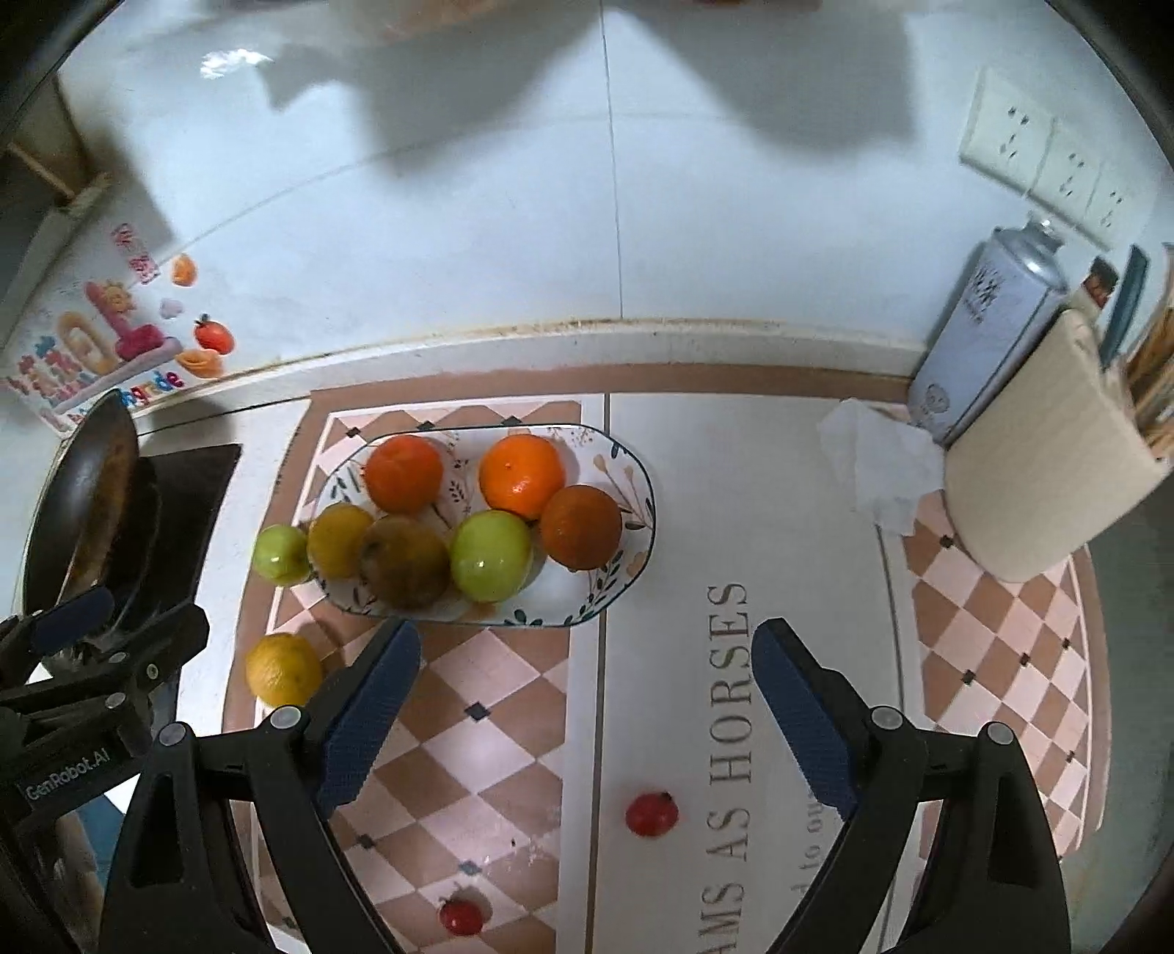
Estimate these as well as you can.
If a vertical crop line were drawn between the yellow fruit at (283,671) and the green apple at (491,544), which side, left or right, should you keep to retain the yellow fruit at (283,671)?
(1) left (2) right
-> 1
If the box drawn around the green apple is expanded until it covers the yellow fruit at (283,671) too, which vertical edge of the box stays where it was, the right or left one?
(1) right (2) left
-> 1
